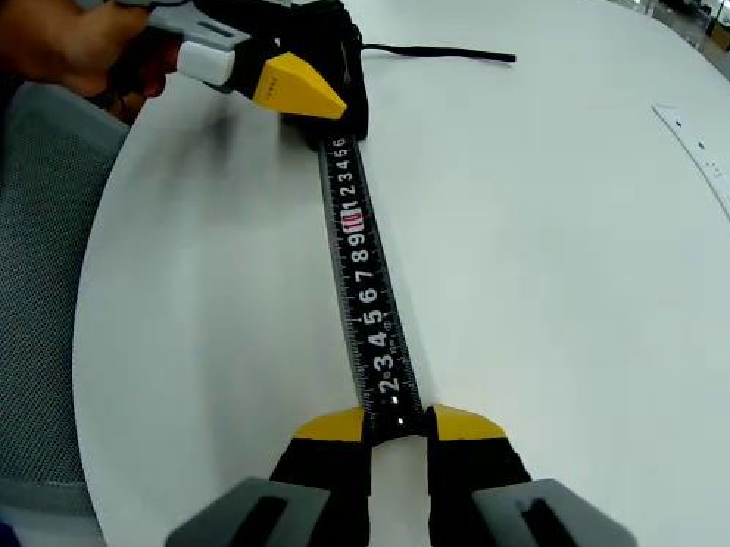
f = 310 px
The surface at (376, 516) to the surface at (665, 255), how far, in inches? Close to 8.9 inches.
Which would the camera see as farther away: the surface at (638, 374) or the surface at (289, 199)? I'd go with the surface at (289, 199).
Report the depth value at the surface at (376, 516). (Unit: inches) It's about 4.3 inches away.
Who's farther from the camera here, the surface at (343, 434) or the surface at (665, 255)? The surface at (665, 255), it's more distant.
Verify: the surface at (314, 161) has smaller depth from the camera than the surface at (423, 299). no
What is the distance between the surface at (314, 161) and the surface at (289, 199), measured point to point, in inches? About 1.3 inches, straight-line.
